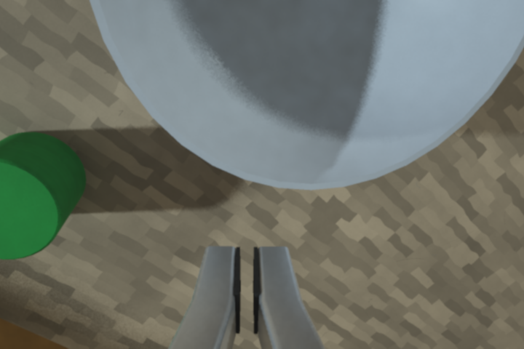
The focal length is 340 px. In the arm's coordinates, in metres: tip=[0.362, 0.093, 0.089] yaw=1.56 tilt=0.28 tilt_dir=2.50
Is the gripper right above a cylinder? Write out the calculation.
Cylinder: at (11, 195)
Where the gripper would land: (215, 151)
Gap right in the picture ≈ -0.100 m
Gap up in the picture ≈ -0.001 m
Picture right, in the arm's axes = (cos(yaw), sin(yaw)) = (cos(1.56), sin(1.56)) = (0.011, 1.000)
Picture up, in the arm's axes = (-sin(yaw), cos(yaw)) = (-1.000, 0.011)
Move = gap right × picture right + gap up × picture up = -0.100 × (0.011, 1.000) + (-0.001) × (-1.000, 0.011) = (0.000, -0.100) m
Target = tip + move = (0.362, 0.093) + (0.000, -0.100) = (0.362, -0.007) m
Distance to move = √(0.000² + (-0.100)²) = 0.100 m
Lined up (within 0.02 m)? 0.100 ≥ 0.02, so no
